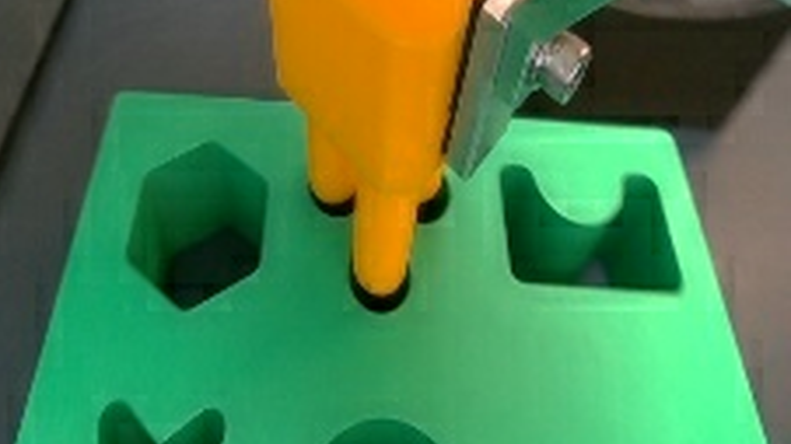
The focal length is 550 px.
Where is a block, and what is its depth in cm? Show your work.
Pixel: (561, 354)
Edges: (47, 342), (733, 342)
Size in pixels = 733 - 47 = 686 px
Actual size: about 22.8 cm
Depth = focal length * actual size / size in pixels = 550 * 22.8 / 686 = 18.3 cm
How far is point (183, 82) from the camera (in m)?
0.29
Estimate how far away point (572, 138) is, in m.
0.22
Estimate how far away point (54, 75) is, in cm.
29.6
